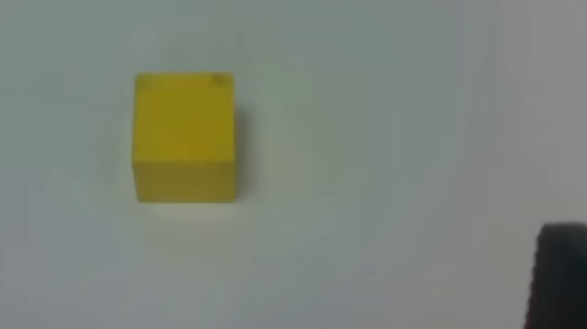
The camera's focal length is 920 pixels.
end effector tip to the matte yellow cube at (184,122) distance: 23.7 cm
